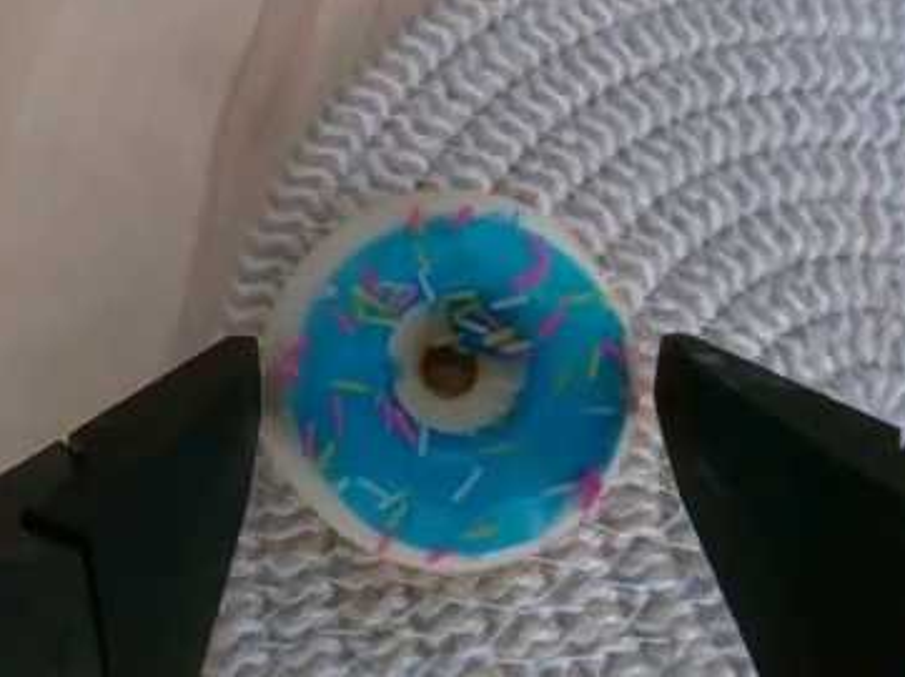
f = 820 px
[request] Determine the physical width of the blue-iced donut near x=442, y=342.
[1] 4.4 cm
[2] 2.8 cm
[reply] 1
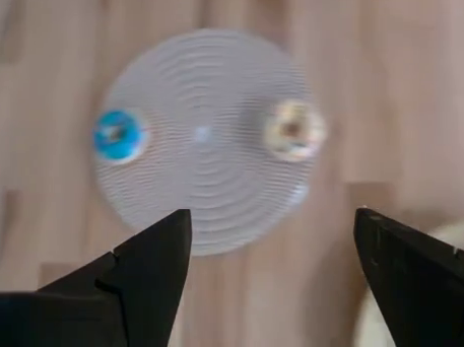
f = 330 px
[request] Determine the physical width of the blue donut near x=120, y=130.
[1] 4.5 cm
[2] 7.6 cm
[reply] 1
